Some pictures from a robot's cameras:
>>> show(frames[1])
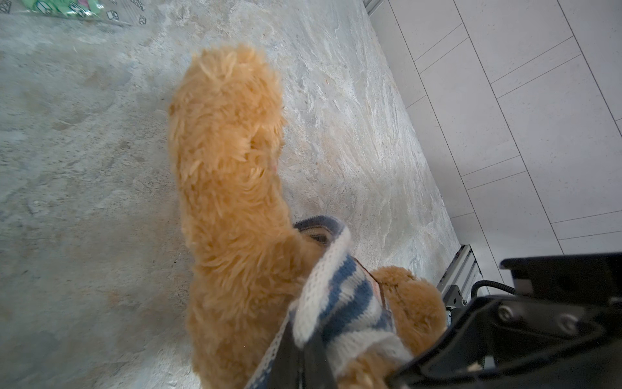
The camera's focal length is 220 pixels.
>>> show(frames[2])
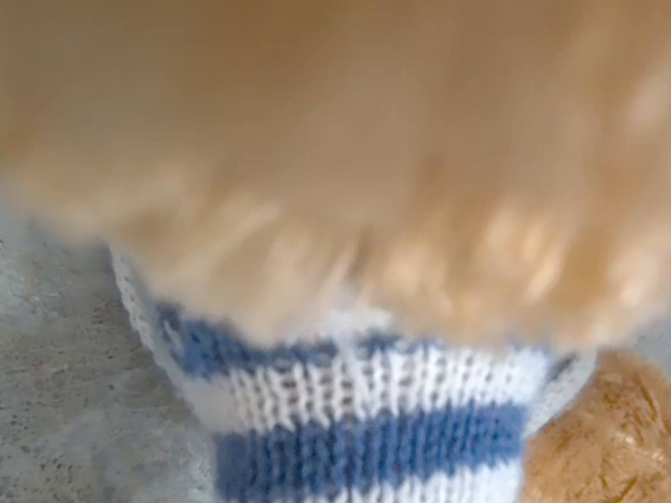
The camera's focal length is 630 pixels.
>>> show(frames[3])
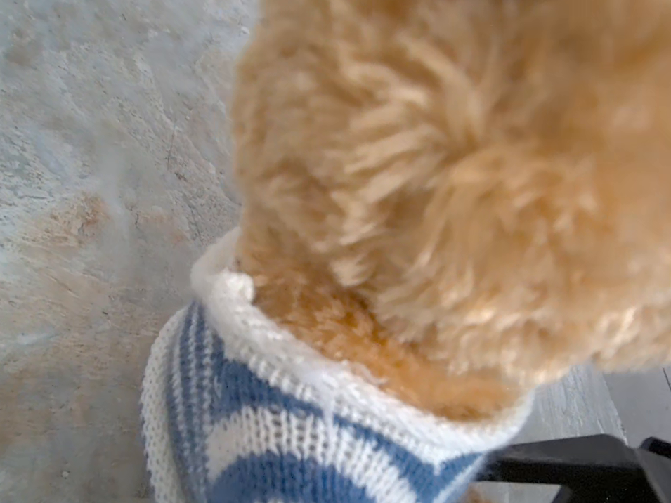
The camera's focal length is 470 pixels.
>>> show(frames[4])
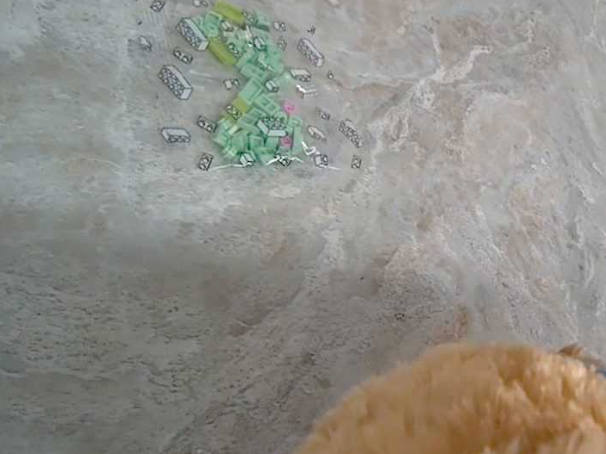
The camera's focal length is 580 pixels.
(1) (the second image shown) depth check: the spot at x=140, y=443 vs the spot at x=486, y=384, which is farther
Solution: the spot at x=140, y=443
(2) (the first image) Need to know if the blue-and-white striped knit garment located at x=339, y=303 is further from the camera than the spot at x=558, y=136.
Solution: no
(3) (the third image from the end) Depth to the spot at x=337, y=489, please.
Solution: 7.0 cm
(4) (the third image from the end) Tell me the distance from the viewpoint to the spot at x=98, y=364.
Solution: 14.5 cm
